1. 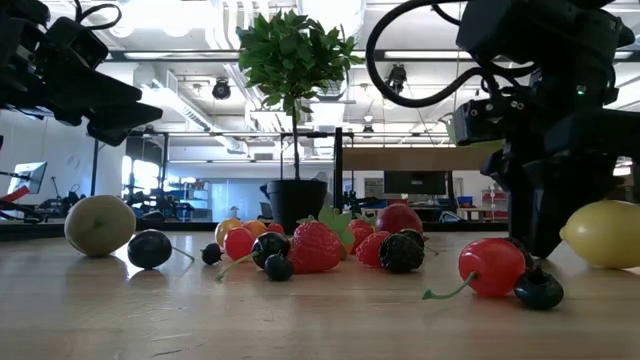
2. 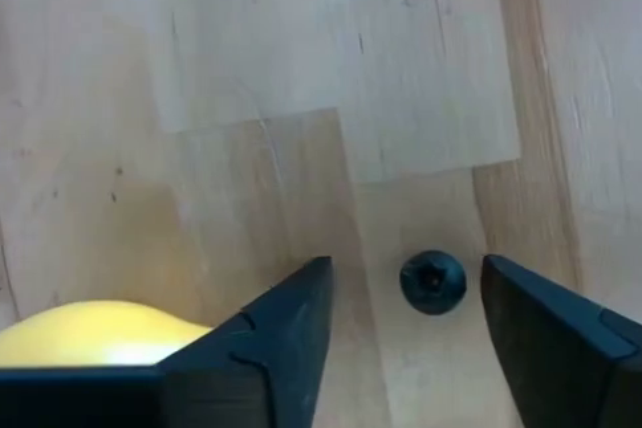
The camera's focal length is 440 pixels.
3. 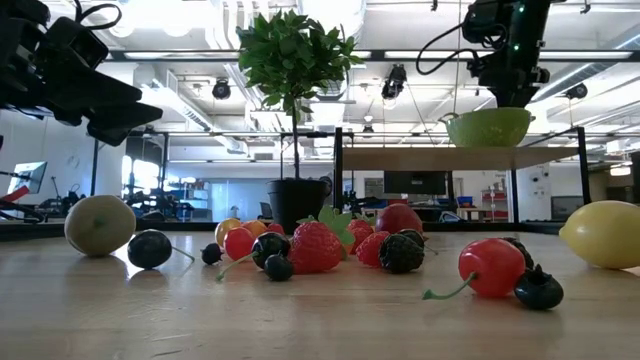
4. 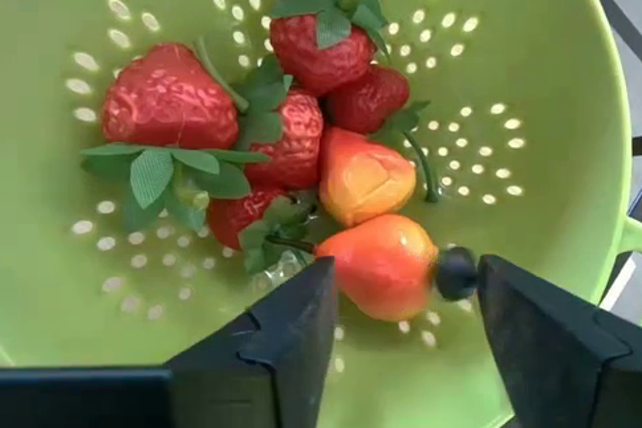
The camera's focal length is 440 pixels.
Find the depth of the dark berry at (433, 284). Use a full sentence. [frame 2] The dark berry at (433, 284) has a depth from the camera of 10.7 centimetres.
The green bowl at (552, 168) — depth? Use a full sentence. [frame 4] The distance between the lens and the green bowl at (552, 168) is 13.2 centimetres.
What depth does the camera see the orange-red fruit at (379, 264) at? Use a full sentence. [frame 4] The image puts the orange-red fruit at (379, 264) at a depth of 12.1 centimetres.
